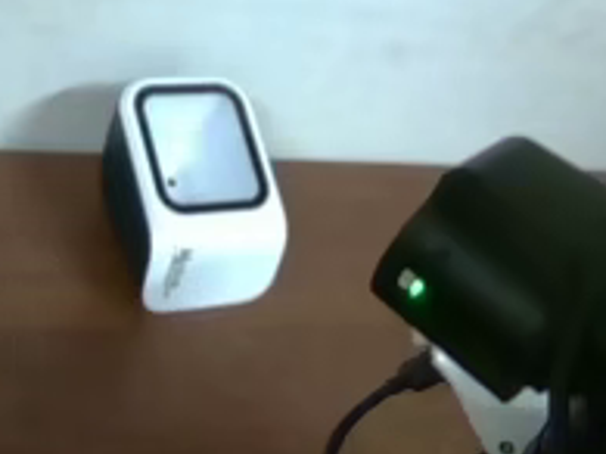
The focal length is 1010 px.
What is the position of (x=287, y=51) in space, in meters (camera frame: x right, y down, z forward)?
(-0.013, -0.114, 0.679)

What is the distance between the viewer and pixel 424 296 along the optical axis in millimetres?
338

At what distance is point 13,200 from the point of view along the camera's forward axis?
62.7 centimetres

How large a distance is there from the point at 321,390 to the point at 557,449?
29.5cm

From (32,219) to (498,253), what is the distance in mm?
375

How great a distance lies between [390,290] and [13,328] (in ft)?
0.94

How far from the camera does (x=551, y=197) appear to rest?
327mm

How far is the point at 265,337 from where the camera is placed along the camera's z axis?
622 millimetres

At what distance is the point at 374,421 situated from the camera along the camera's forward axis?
1.991ft

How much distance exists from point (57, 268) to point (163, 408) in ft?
0.37

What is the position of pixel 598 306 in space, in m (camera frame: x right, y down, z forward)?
(0.080, 0.023, 0.300)

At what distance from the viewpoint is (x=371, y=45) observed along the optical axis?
27.53 inches

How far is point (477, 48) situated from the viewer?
73.5 centimetres

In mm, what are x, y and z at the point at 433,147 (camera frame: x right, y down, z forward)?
(93, -58, 797)

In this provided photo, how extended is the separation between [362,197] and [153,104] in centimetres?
20.7

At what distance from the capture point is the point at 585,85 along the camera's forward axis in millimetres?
800

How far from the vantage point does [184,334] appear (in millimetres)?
600
